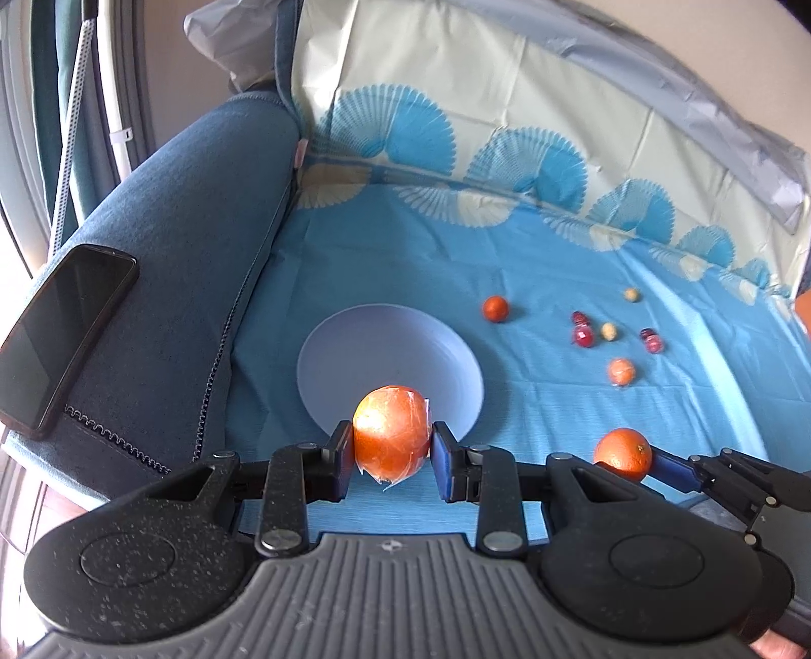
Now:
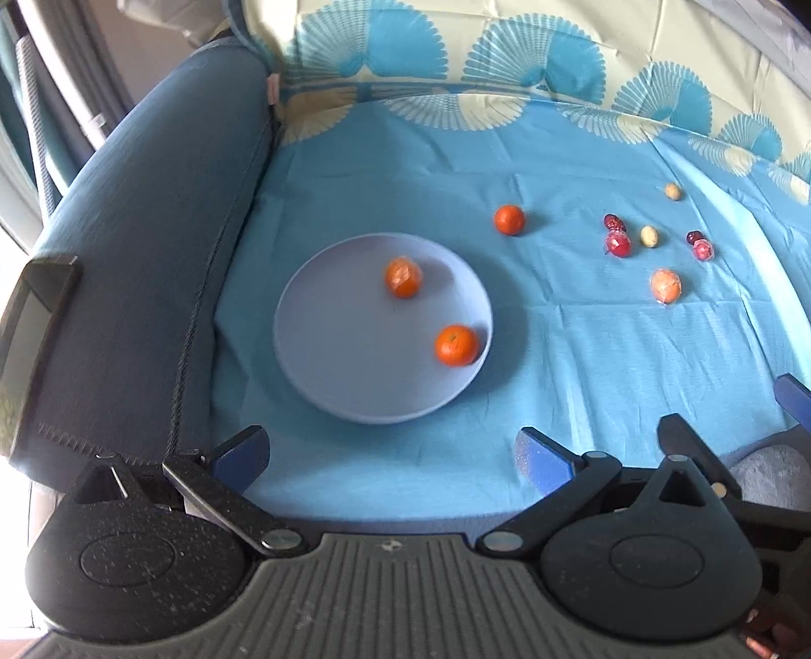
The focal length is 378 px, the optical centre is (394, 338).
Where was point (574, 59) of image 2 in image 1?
[562, 172]
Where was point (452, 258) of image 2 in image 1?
[449, 333]
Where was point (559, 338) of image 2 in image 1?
[533, 408]
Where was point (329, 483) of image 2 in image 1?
[338, 513]
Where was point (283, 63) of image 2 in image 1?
[313, 131]
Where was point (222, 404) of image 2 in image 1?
[238, 432]
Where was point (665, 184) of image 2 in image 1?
[625, 288]
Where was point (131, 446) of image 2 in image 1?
[162, 452]
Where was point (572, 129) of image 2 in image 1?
[550, 234]
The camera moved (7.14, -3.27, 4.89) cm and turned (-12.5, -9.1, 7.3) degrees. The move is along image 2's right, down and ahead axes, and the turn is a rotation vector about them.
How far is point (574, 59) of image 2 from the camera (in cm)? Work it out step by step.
In image 1: (562, 172)
Lens distortion: too large to triangulate
Depth by eye ≈ 46.6 cm
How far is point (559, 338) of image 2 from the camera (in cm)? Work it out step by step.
In image 1: (533, 408)
Lens distortion: too large to triangulate
Depth by eye ≈ 35.2 cm
